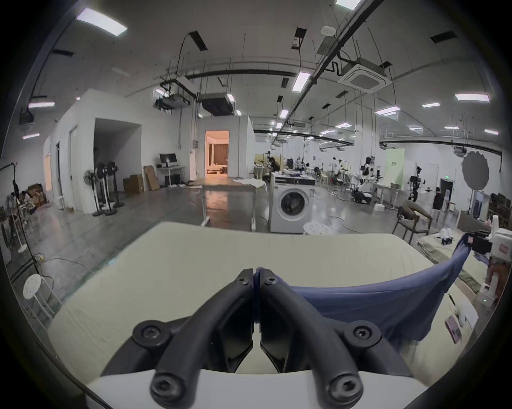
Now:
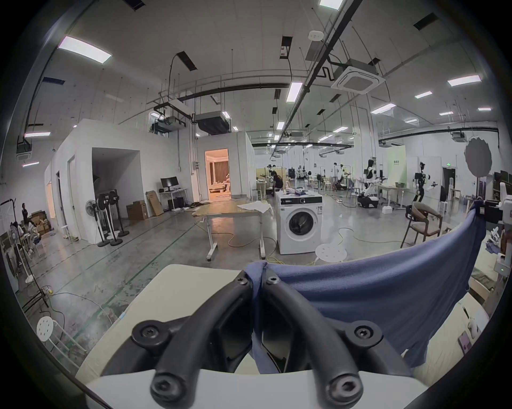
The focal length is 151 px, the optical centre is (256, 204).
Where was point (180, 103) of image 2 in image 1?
[187, 81]
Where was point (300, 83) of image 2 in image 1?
[308, 74]
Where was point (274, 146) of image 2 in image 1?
[275, 134]
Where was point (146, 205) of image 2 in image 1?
[143, 179]
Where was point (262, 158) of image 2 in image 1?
[262, 146]
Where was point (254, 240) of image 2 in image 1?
[246, 217]
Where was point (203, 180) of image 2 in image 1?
[201, 160]
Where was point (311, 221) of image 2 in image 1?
[302, 203]
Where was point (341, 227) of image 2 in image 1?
[332, 216]
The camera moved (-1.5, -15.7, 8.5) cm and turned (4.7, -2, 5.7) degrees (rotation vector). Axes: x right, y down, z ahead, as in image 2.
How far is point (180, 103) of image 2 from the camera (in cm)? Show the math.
Same point in image 1: (187, 81)
Lens distortion: too large to triangulate
Depth ≈ 334.0 cm
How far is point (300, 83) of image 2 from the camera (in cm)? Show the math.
Same point in image 1: (308, 74)
Lens distortion: too large to triangulate
Depth ≈ 286.9 cm
